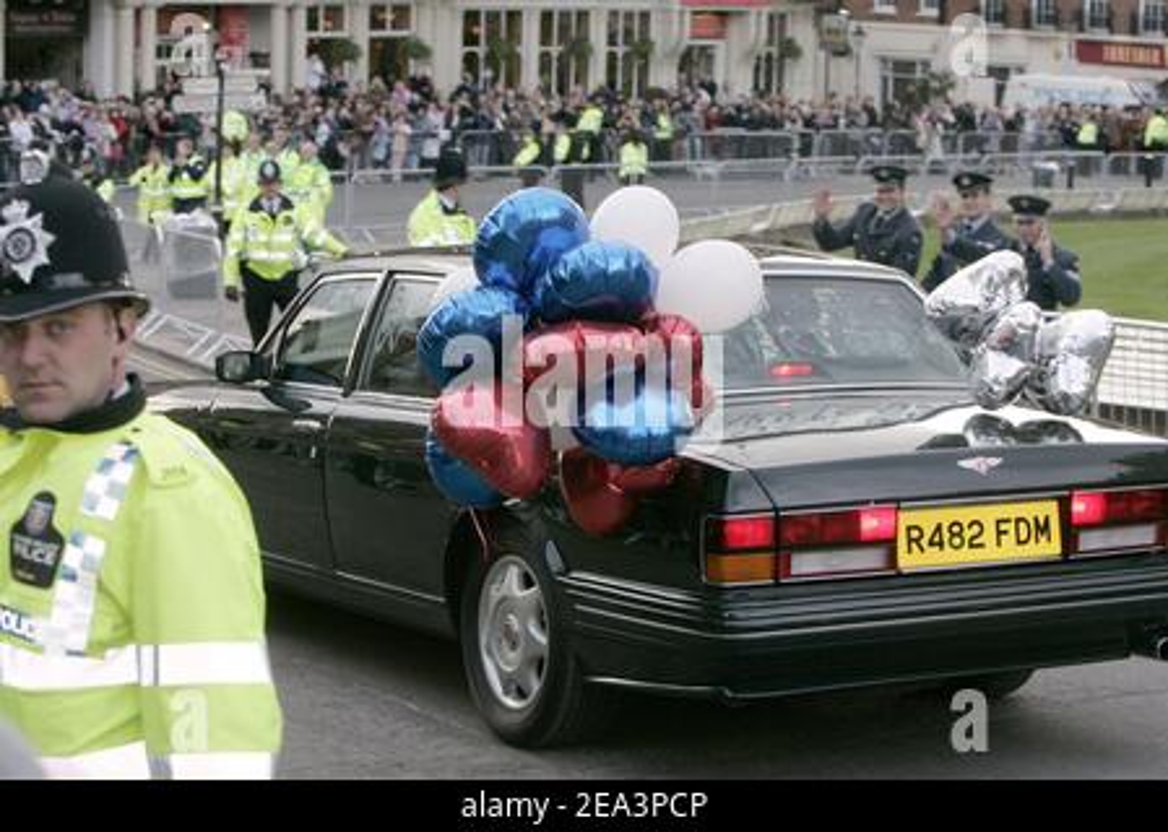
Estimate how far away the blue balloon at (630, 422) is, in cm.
986.8
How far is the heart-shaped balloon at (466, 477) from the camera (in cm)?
1078.4
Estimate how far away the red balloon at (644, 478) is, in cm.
992.2
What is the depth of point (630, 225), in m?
10.850
